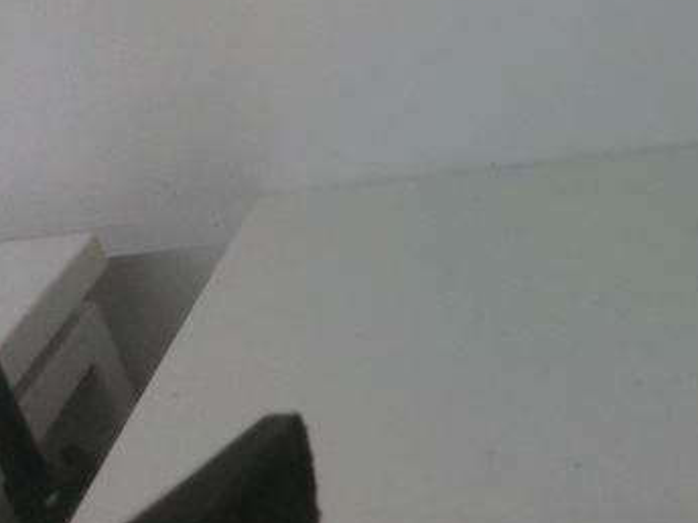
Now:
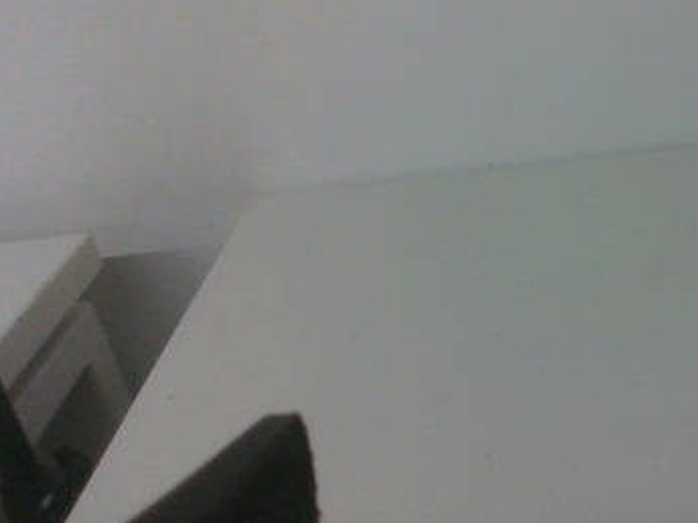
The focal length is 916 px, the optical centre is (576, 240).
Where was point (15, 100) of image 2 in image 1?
[20, 100]
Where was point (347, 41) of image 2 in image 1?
[351, 41]
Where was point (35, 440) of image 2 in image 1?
[41, 439]
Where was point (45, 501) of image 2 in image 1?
[51, 499]
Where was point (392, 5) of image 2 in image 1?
[396, 4]
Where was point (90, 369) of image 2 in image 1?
[95, 368]
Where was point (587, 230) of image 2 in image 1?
[590, 229]
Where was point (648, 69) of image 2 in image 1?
[651, 69]
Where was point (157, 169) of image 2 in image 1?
[161, 168]
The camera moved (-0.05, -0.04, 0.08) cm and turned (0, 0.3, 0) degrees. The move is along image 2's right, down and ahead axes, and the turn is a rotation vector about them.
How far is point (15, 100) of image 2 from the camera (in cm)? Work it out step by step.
In image 1: (20, 100)
Lens distortion: small
Without the rotation = (20, 100) rotated by (0, -0.3, 0) degrees = (13, 100)
Disparity in x = 13 − 15 = -2 px, too small to triangulate
Depth ≈ 62.2 cm
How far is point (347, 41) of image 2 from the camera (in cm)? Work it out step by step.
In image 1: (351, 41)
Lens distortion: small
Without the rotation = (351, 41) rotated by (0, -0.3, 0) degrees = (346, 41)
Disparity in x = 346 − 347 = -1 px, too small to triangulate
Depth ≈ 60.6 cm
